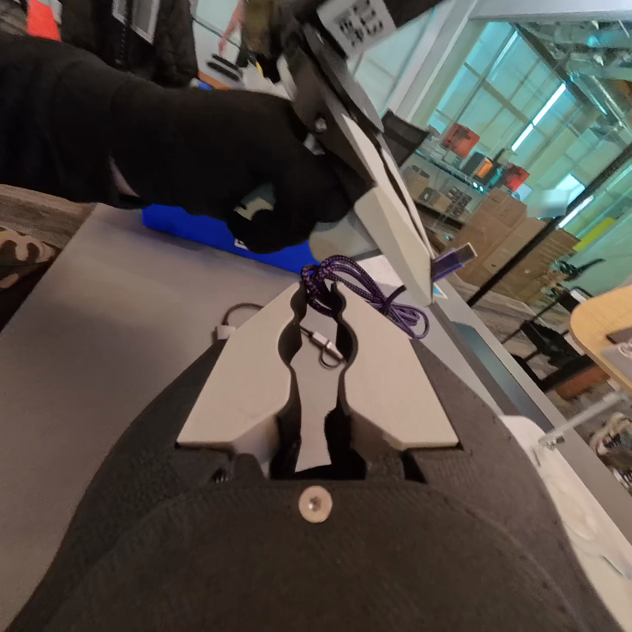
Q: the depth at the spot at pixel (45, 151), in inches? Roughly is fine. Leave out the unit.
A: 7
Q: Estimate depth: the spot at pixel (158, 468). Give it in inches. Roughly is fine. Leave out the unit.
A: 2
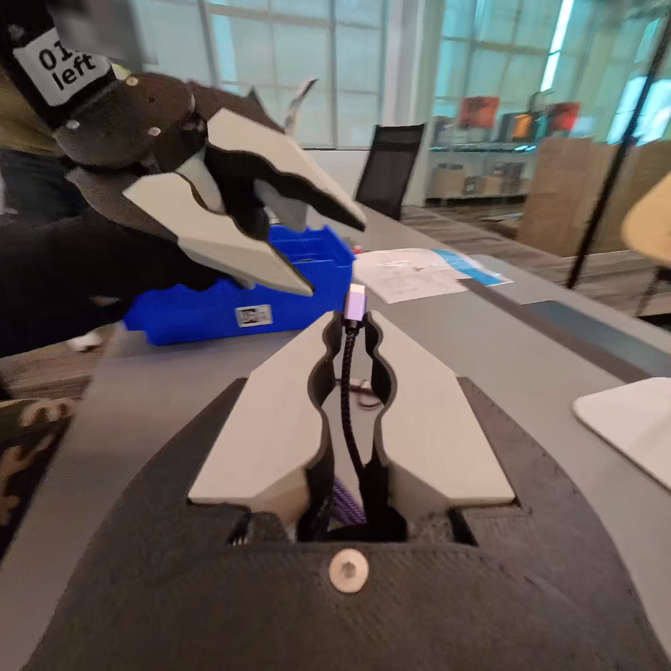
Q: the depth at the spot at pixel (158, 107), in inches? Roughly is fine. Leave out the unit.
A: 7
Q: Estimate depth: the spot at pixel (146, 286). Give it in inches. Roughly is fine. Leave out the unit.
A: 10
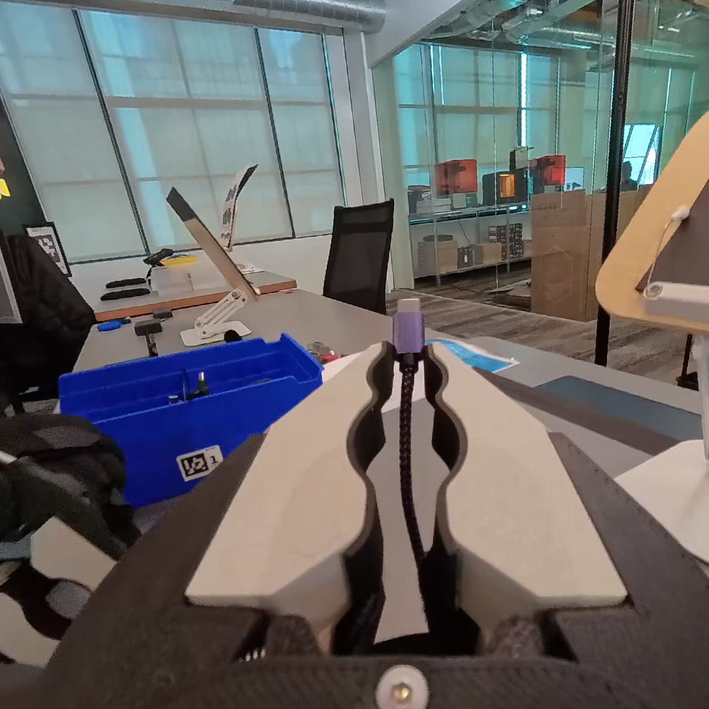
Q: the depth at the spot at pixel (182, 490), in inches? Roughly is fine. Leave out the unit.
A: 18
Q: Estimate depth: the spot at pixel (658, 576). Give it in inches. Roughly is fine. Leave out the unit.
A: 2
